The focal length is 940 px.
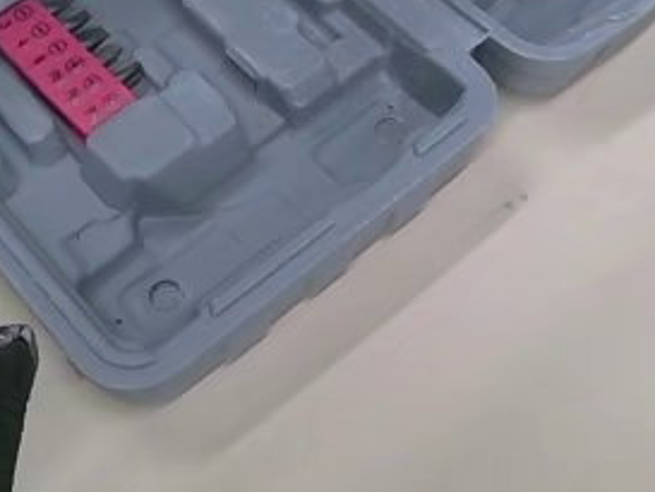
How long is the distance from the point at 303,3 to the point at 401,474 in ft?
0.42

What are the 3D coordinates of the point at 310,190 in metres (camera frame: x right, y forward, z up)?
(-0.004, 0.235, 0.013)

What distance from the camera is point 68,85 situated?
0.790 feet

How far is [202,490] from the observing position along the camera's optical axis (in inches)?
8.12

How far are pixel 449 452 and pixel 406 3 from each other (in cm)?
11.8

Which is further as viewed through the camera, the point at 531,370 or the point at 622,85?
the point at 622,85

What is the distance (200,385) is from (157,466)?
0.070 feet

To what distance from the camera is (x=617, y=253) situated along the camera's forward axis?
0.772ft

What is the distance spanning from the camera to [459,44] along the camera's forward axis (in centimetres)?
24.6

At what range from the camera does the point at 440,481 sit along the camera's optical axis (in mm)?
208

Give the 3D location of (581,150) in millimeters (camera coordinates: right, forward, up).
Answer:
(66, 250, 25)

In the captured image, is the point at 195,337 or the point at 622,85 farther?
the point at 622,85

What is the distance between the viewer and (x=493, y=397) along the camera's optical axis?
0.22 m

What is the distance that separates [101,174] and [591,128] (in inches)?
5.04

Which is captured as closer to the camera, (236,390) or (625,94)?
(236,390)

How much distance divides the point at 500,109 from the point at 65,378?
0.436 feet

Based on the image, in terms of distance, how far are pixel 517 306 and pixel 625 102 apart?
0.07 metres

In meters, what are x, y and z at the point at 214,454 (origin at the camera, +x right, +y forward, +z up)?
(-0.025, 0.210, -0.047)

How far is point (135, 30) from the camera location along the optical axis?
256 millimetres

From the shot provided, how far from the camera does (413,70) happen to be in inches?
9.67

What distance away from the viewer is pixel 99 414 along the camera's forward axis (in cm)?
21.4
